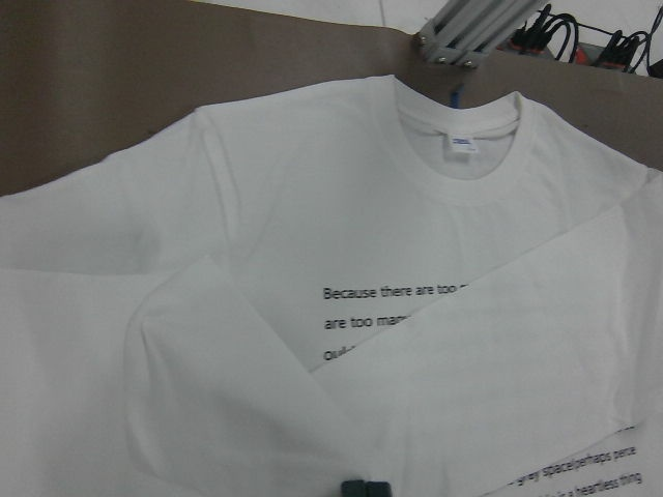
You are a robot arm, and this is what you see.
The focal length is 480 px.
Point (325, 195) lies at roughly 0.391m from the camera.
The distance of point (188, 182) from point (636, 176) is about 0.508m.
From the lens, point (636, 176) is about 0.561m away.
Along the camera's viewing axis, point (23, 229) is 0.299m out.
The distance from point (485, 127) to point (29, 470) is 0.456m.
